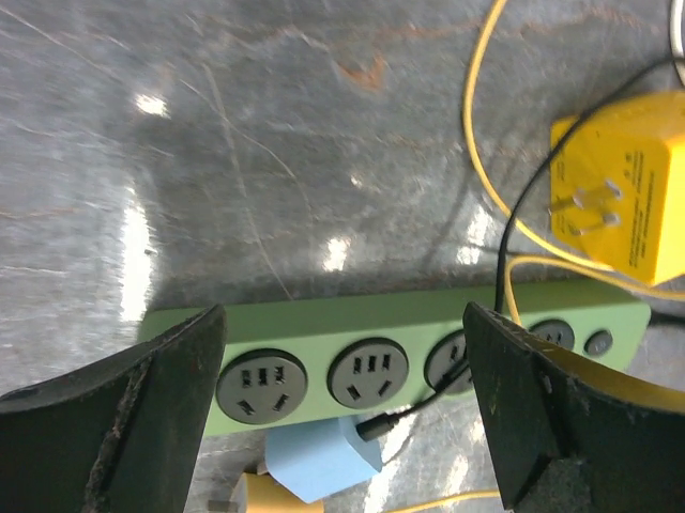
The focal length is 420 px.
If paint floods the photo upward from the bottom, does the yellow plug at x=617, y=207 stay clear of it longer than the green power strip at x=313, y=330?
Yes.
If the photo were rotated 180 degrees, would the green power strip at x=313, y=330 be to the left or right of the yellow plug at x=617, y=207?
Right.
An arrow drawn on the photo from the green power strip at x=313, y=330 to the yellow plug at x=617, y=207 points which way horizontally, right or left?
Right.
